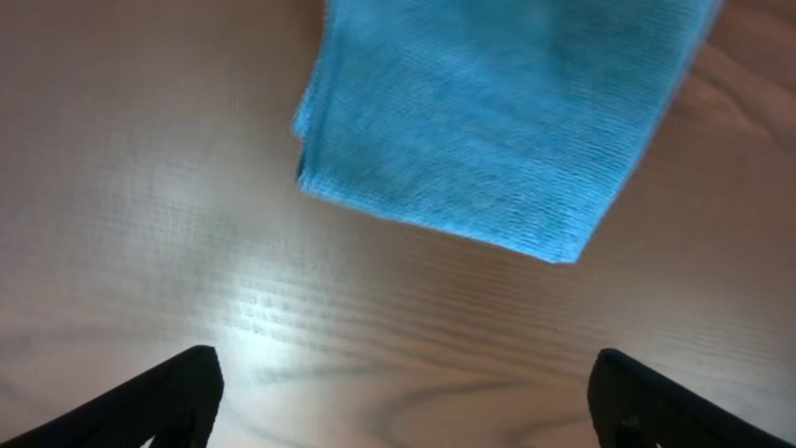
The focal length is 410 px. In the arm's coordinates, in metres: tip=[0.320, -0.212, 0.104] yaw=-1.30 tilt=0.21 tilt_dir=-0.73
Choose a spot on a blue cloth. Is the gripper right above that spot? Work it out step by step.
Blue cloth: pixel (481, 106)
Going straight down, the gripper lands at: (358, 216)
Error right in the image ≈ 0.051 m
Error up in the image ≈ 0.053 m
Image right, in the arm's axes = (cos(yaw), sin(yaw)) = (cos(-1.30), sin(-1.30)) = (0.267, -0.964)
Image up, in the arm's axes = (-sin(yaw), cos(yaw)) = (0.964, 0.267)
Move = error right · image right + error up · image up = 0.051 · (0.267, -0.964) + 0.053 · (0.964, 0.267) = (0.065, -0.035) m
Target = tip + move = (0.320, -0.212) + (0.065, -0.035) = (0.385, -0.247) m
Length of the move = √(0.065² + (-0.035)²) = 0.074 m
Lined up (within 0.02 m)? 0.074 ≥ 0.02, so no
